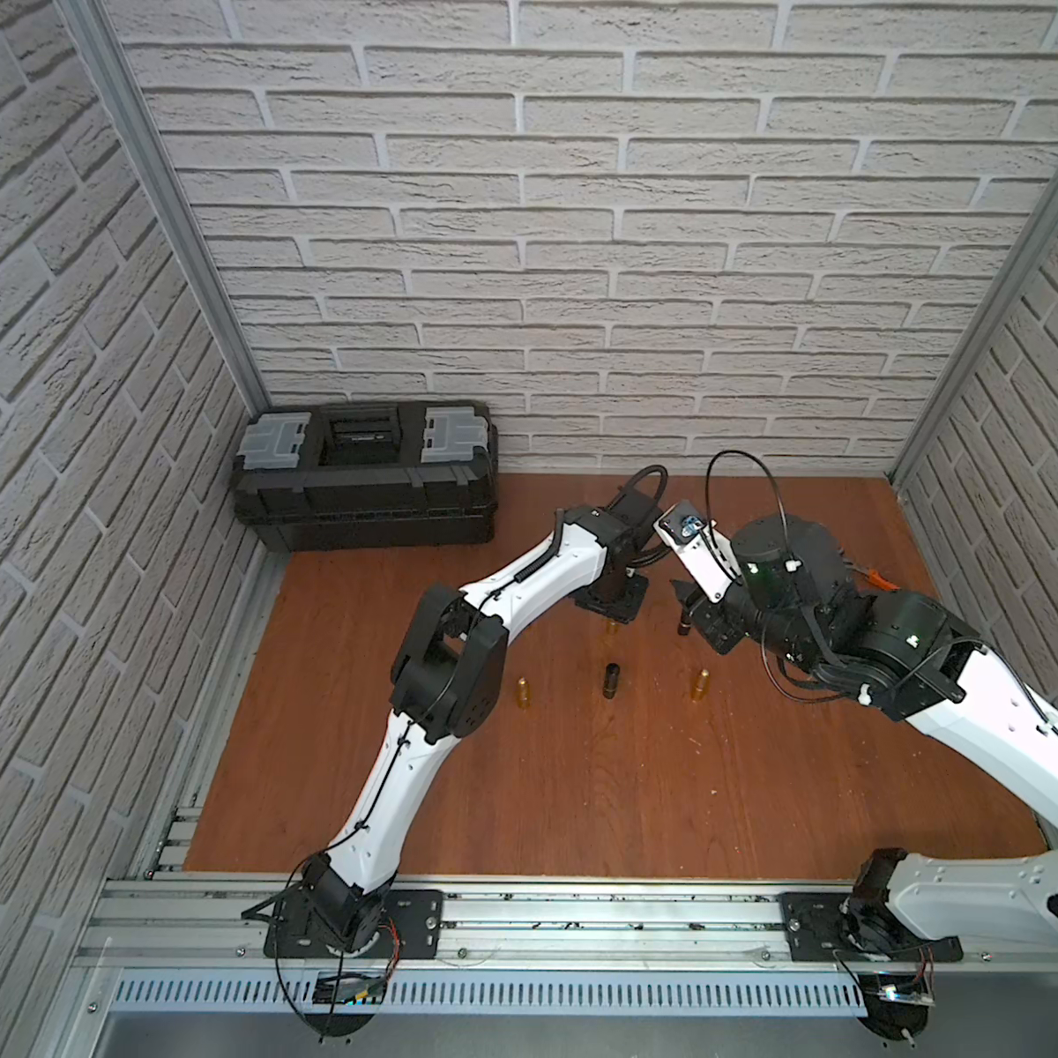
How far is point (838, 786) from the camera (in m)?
0.87
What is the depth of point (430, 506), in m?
1.02
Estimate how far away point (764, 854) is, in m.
0.81
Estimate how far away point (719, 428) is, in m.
1.20
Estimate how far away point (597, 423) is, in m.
1.19
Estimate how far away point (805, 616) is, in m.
0.48
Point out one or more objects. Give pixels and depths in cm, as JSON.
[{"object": "black plastic toolbox", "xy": [374, 473], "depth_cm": 98.2}]
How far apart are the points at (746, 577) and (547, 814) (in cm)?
51.3
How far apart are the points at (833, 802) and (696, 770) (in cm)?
18.3
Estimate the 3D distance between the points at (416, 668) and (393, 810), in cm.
14.6
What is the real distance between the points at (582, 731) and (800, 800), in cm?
30.5
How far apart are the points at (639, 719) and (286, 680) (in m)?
0.53
